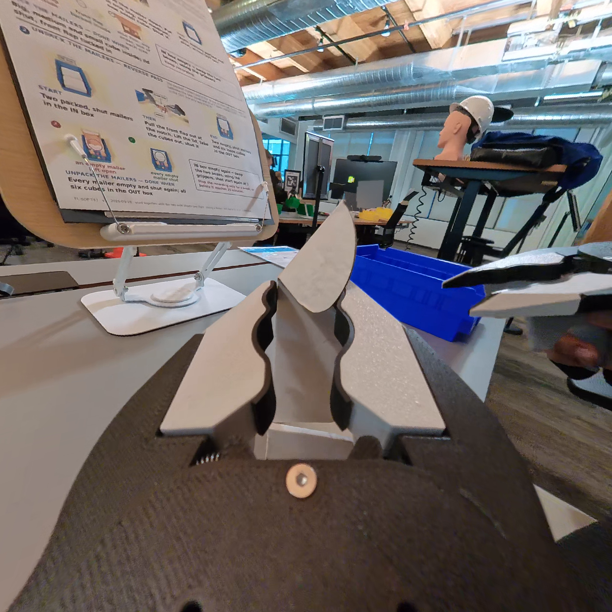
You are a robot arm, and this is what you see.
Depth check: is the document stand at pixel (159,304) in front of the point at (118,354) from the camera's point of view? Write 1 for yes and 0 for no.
0
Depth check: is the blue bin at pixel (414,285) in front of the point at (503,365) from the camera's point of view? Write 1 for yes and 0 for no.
1
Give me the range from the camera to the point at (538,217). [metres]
1.775 metres
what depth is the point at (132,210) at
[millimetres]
286 millimetres
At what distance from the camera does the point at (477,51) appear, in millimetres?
3482 millimetres
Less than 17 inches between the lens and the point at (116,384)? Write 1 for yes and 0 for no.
1
